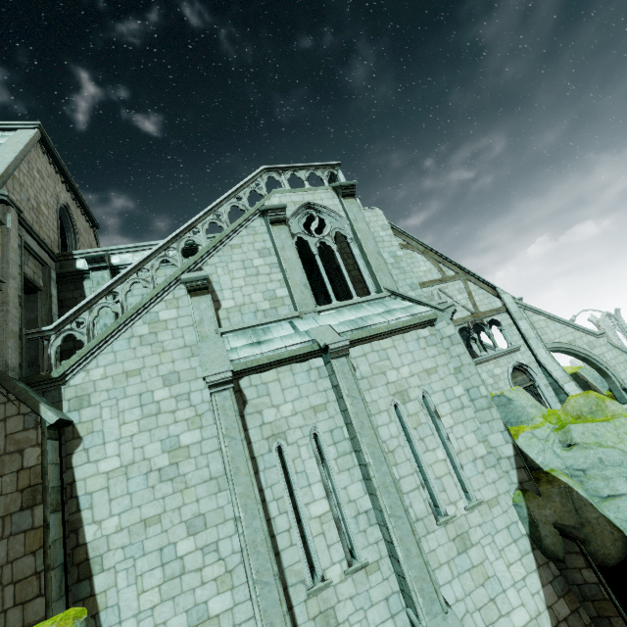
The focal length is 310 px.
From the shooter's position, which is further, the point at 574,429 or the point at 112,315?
the point at 112,315

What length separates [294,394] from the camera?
8312mm

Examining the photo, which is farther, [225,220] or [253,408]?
[225,220]

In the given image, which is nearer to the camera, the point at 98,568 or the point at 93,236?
the point at 98,568

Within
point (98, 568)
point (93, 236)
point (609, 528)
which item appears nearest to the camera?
point (98, 568)

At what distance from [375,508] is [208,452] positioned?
4.42m

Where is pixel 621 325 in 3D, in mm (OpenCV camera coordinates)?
(58907, 2341, 59938)

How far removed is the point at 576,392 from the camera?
14.7 m

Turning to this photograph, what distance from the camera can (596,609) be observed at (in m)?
7.38

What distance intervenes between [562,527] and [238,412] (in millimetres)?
8519

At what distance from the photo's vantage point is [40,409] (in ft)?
23.5

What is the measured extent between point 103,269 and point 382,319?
1055 cm

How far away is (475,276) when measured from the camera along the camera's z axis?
17.1 metres

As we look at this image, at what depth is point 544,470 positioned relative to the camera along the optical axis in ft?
29.1

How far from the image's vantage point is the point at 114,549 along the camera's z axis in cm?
702

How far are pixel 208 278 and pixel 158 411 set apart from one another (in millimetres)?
4274

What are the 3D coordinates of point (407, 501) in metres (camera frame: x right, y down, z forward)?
(2.34, 4.68, 7.83)

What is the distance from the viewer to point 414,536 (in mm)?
7023

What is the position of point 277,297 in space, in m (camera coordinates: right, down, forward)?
(-1.20, -0.54, 10.53)

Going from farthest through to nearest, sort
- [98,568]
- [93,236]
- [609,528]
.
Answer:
[93,236]
[609,528]
[98,568]

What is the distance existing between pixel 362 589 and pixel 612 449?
7.47 metres

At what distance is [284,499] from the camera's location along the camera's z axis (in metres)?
7.27

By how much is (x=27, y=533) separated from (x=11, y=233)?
7686 millimetres
